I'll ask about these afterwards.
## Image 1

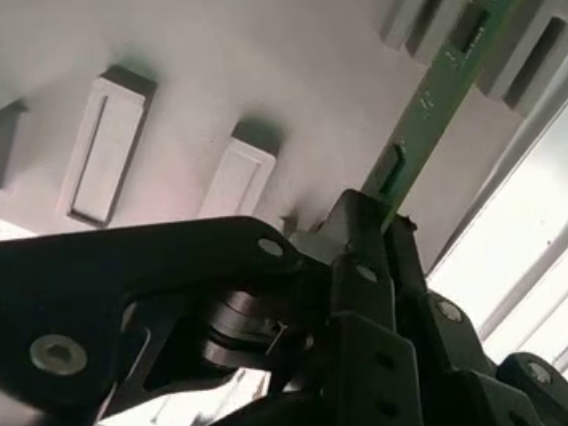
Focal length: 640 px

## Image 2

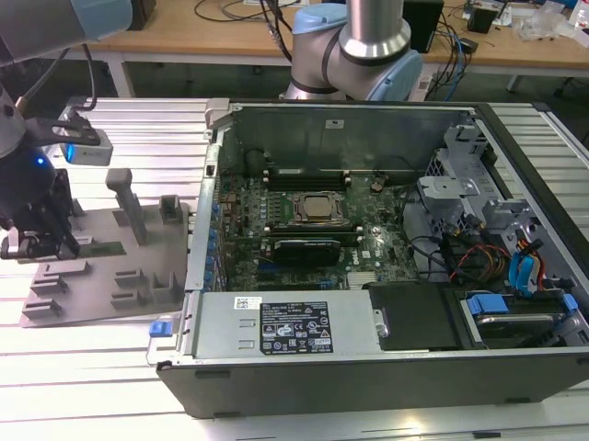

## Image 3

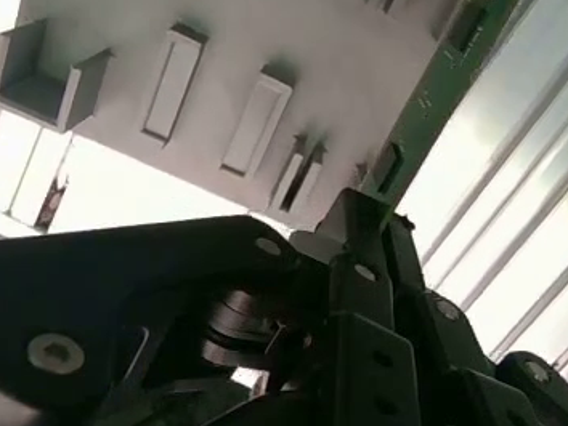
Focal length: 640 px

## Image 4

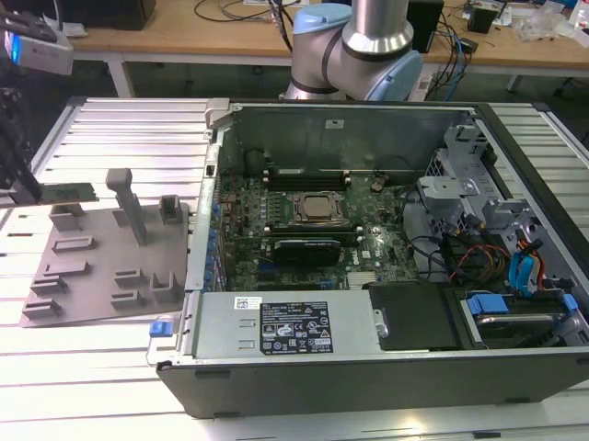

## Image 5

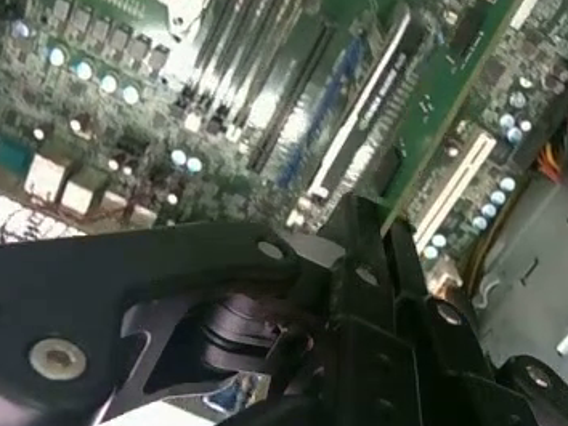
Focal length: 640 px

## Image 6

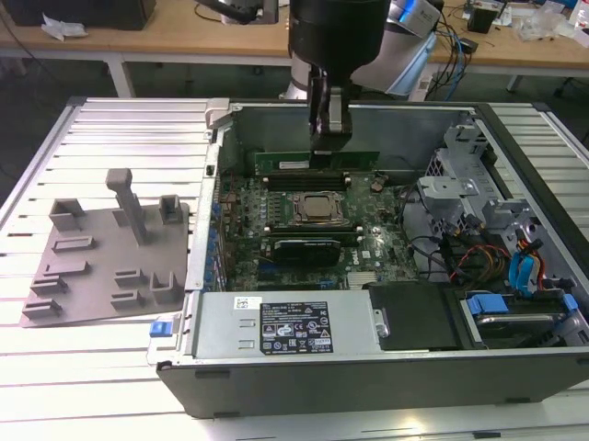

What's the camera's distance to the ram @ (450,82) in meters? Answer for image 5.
About 0.163 meters from the camera.
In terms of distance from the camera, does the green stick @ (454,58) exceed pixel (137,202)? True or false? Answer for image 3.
false
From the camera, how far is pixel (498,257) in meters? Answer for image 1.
0.250 meters or so.
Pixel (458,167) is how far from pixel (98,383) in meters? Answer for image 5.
About 0.296 meters apart.
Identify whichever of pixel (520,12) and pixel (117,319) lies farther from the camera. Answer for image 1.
It would be pixel (520,12).
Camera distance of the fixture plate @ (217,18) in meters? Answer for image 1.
Depth: 0.215 meters.
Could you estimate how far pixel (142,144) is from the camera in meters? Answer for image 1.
Around 0.235 meters.
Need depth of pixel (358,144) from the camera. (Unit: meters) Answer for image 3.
I'd estimate 0.334 meters.
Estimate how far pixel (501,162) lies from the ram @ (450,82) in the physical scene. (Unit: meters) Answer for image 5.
Estimated: 0.202 meters.
